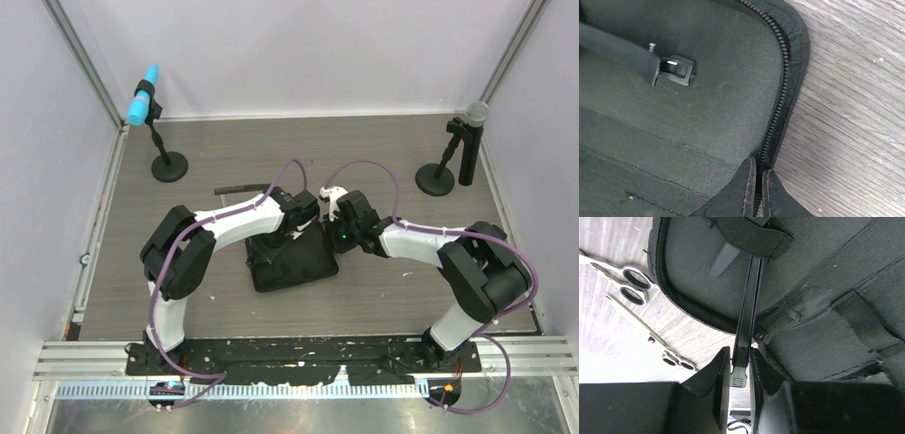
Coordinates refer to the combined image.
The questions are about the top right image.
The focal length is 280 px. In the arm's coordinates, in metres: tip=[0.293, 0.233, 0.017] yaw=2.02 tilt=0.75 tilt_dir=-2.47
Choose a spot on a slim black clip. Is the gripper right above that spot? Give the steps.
Slim black clip: at (615, 48)
Where the gripper would land: (760, 173)
Offset right in the image ≈ -0.074 m
Offset up in the image ≈ 0.065 m
Image right, in the arm's axes = (cos(yaw), sin(yaw)) = (cos(2.02), sin(2.02)) = (-0.434, 0.901)
Image up, in the arm's axes = (-sin(yaw), cos(yaw)) = (-0.901, -0.434)
Move = offset right × image right + offset up × image up = -0.074 × (-0.434, 0.901) + 0.065 × (-0.901, -0.434) = (-0.026, -0.095) m
Goal = tip + move = (0.293, 0.233) + (-0.026, -0.095) = (0.267, 0.138) m
Distance to move = √((-0.026)² + (-0.095)²) = 0.098 m
Lined up (within 0.02 m)? 0.098 ≥ 0.02, so no
